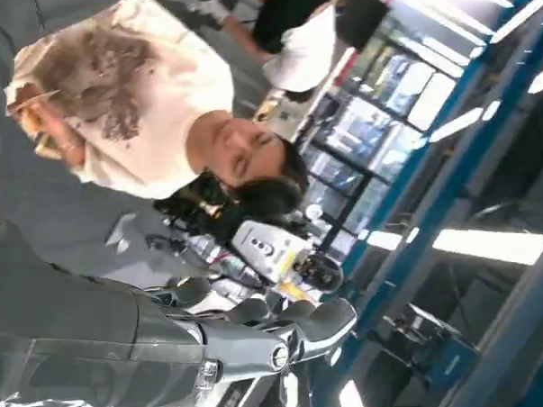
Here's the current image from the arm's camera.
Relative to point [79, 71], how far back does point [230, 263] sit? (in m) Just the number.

1.22

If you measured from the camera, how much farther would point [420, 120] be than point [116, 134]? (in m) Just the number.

4.09

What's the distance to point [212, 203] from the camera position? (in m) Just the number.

2.05

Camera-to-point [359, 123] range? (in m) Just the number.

5.10

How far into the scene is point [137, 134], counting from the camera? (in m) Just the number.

0.87

